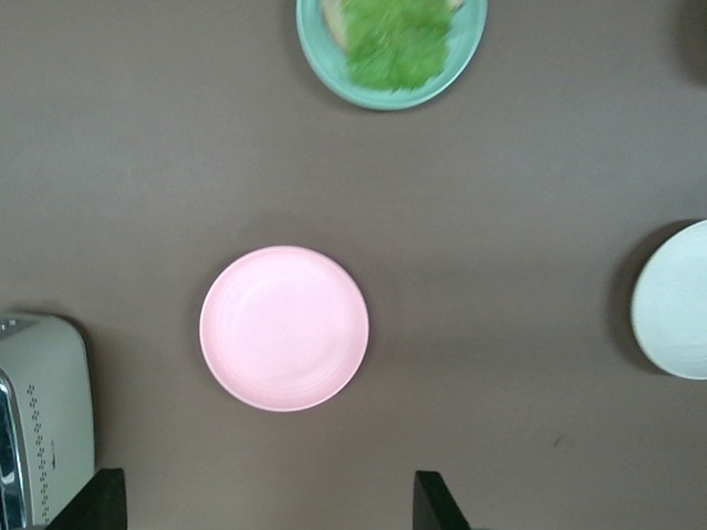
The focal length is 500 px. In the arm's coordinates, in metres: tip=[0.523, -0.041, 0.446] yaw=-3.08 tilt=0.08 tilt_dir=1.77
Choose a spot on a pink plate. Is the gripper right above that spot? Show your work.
Pink plate: at (284, 320)
Spot straight below the gripper: (288, 304)
Offset right in the image ≈ -0.005 m
Offset up in the image ≈ -0.020 m
Image right, in the arm's axes = (cos(yaw), sin(yaw)) = (cos(-3.08), sin(-3.08)) = (-0.998, -0.062)
Image up, in the arm's axes = (-sin(yaw), cos(yaw)) = (0.062, -0.998)
Move = offset right * image right + offset up * image up = -0.005 * (-0.998, -0.062) + (-0.020) * (0.062, -0.998) = (0.004, 0.020) m
New position = tip + move = (0.523, -0.041) + (0.004, 0.020) = (0.527, -0.021) m
Distance to move = sqrt(0.004^2 + 0.020^2) = 0.02040 m
Lined up (within 0.02 m)? 0.02040 >= 0.02, so no
